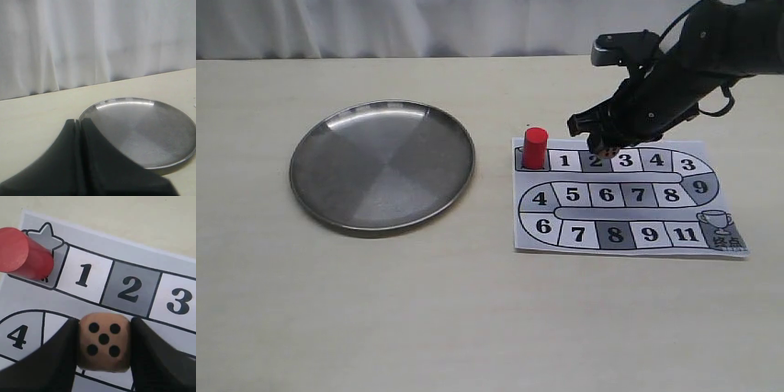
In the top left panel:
Q1. Fingertips to the steel plate located at (144, 130): how far? Reply in plain English.
A1. Looks like 0.354m.

